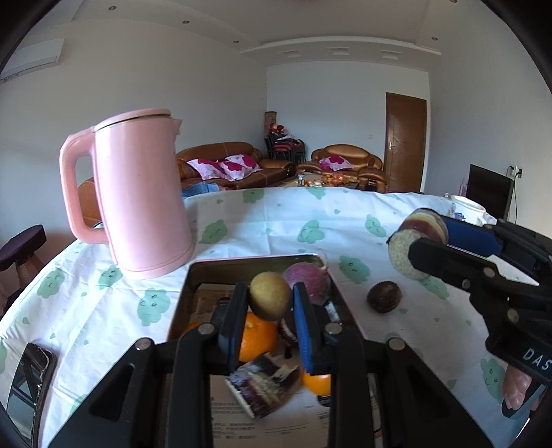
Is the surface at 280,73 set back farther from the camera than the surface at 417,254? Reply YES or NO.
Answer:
YES
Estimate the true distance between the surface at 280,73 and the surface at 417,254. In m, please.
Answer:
5.15
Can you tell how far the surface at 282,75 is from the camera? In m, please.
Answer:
3.72
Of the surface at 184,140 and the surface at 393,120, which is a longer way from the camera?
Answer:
surface at 393,120
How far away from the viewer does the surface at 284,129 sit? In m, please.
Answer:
4.10
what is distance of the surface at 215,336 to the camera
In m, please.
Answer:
0.07
